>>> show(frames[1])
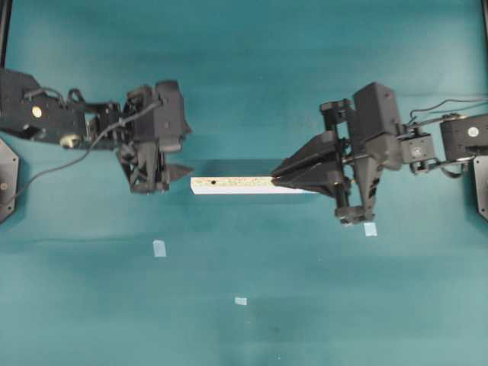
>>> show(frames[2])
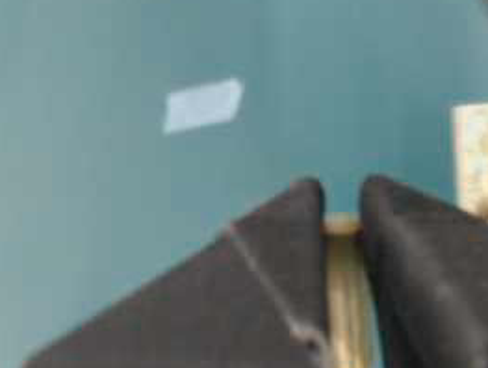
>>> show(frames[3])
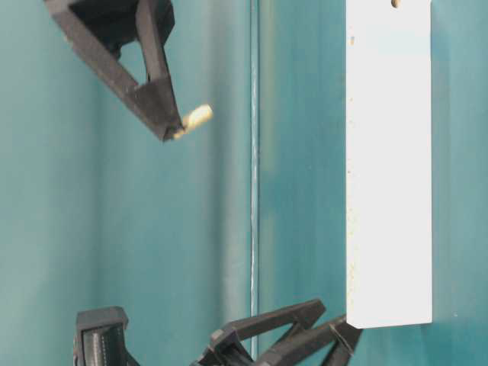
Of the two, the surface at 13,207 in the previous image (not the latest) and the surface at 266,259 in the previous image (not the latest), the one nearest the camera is the surface at 266,259 in the previous image (not the latest).
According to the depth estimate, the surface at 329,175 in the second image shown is 0.389 m from the camera.
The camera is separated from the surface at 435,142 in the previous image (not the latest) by 0.388 m.
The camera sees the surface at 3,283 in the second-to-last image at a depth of 0.392 m.
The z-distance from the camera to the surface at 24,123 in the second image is 0.434 m.
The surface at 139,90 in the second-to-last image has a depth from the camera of 0.433 m.
